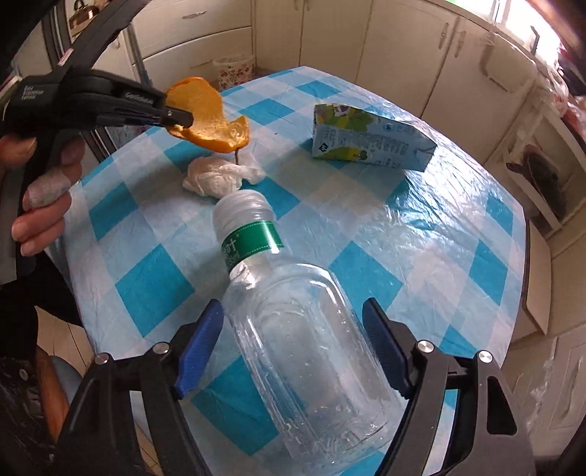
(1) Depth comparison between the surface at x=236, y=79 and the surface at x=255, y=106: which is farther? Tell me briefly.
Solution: Probably the surface at x=236, y=79.
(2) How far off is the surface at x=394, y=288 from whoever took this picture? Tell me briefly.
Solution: Approximately 15.8 centimeters.
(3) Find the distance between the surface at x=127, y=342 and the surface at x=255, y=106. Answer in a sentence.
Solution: That's roughly 30.7 centimeters.
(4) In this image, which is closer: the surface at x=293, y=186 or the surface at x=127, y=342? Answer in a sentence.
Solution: The surface at x=127, y=342 is the nearer one.
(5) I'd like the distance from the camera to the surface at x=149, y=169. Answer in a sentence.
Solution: Its depth is about 20.2 centimeters.
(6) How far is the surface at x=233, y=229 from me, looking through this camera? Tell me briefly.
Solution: 12.3 centimeters from the camera.
